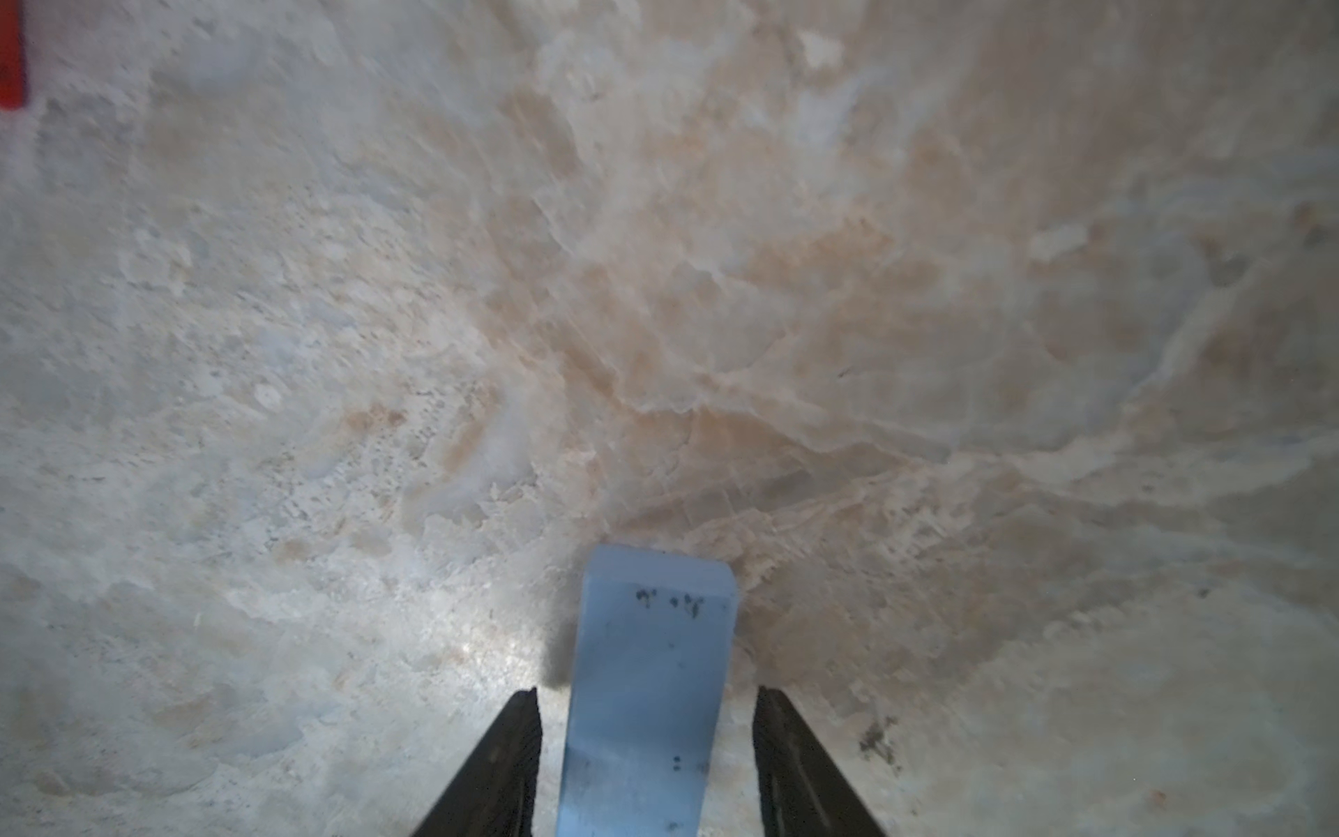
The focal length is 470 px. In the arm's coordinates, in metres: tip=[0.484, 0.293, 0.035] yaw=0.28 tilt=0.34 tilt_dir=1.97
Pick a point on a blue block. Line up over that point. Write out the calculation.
Blue block: at (657, 602)
Going straight down, the gripper lands at: (639, 720)
Error right in the image ≈ 0.004 m
Error up in the image ≈ 0.025 m
Image right, in the arm's axes = (cos(yaw), sin(yaw)) = (cos(0.28), sin(0.28)) = (0.961, 0.276)
Image up, in the arm's axes = (-sin(yaw), cos(yaw)) = (-0.276, 0.961)
Move = error right × image right + error up × image up = 0.004 × (0.961, 0.276) + 0.025 × (-0.276, 0.961) = (-0.003, 0.025) m
Target = tip + move = (0.484, 0.293) + (-0.003, 0.025) = (0.481, 0.318) m
Length of the move = √((-0.003)² + 0.025²) = 0.025 m
Lined up before moving (within 0.02 m)? 0.025 ≥ 0.02, so no
